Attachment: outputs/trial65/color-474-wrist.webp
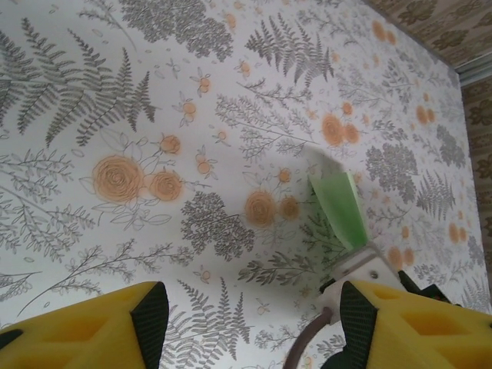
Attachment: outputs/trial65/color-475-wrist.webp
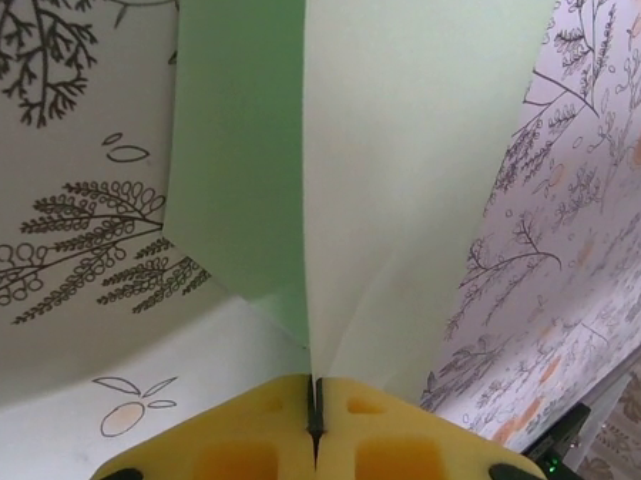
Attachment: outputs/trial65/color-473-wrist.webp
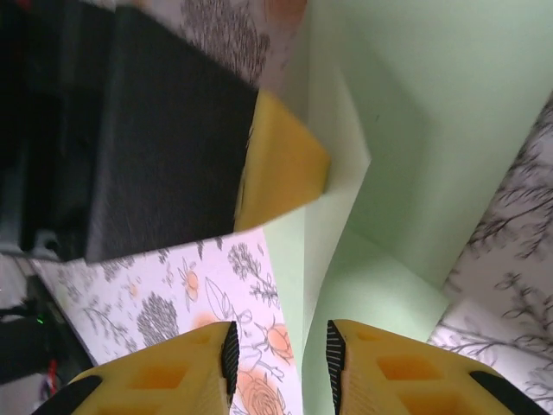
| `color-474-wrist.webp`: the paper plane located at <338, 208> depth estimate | 35.9 centimeters |
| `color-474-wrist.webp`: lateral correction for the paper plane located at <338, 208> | right by 10.5 centimeters |
